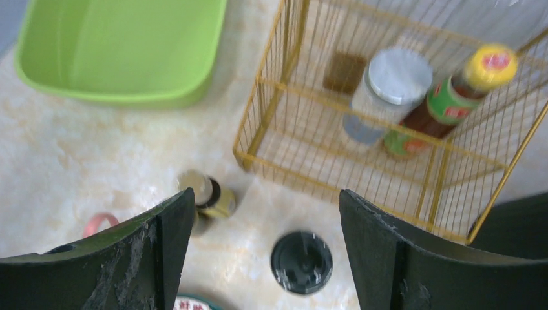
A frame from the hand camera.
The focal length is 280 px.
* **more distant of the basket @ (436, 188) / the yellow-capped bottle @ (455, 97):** the basket
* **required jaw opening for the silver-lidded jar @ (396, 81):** 2.0 inches
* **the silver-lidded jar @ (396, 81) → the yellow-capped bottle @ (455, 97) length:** 2.0 inches
